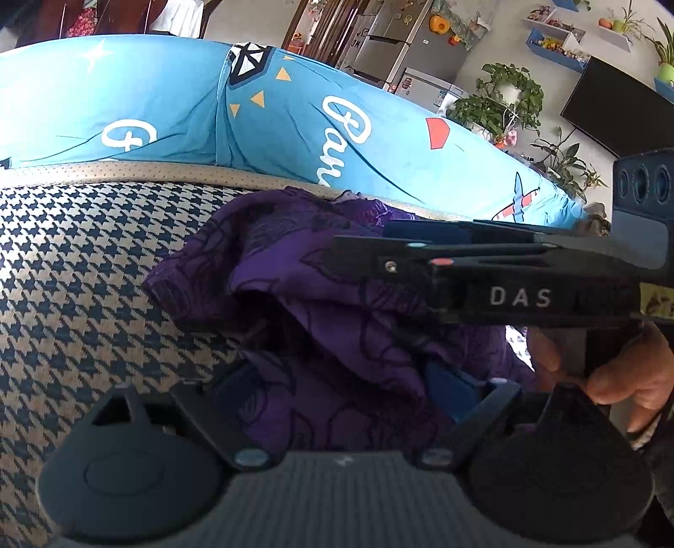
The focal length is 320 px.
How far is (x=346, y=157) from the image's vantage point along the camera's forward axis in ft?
1.406

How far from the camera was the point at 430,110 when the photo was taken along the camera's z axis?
1681mm

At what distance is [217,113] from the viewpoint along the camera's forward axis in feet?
1.028

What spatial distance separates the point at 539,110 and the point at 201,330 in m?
2.093

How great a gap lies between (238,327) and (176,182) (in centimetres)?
22.9

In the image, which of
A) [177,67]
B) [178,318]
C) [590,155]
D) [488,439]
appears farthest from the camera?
[590,155]

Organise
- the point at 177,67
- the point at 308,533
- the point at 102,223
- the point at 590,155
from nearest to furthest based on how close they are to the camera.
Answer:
the point at 308,533 < the point at 102,223 < the point at 177,67 < the point at 590,155

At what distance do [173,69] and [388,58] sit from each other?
2235 millimetres

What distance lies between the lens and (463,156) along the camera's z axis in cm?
51.8

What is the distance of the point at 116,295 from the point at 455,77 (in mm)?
2715

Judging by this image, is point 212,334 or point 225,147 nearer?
point 212,334

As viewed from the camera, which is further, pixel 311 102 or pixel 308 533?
pixel 311 102

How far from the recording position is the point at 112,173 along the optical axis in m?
0.274

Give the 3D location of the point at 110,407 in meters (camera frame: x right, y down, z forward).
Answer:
(-0.070, 0.035, 0.070)

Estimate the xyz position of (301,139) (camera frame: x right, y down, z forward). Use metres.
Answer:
(-0.057, -0.205, 0.386)

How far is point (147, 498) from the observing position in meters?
0.042

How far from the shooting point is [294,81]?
342 mm

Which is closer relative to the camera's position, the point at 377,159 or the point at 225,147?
the point at 225,147

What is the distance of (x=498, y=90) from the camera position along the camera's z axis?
1.422 m

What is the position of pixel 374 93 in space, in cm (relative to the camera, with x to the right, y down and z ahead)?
(4.5, -29.6, 40.3)

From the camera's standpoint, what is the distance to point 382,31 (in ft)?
6.132

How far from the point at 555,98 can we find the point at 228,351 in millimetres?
2224

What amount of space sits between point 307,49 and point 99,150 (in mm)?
4750
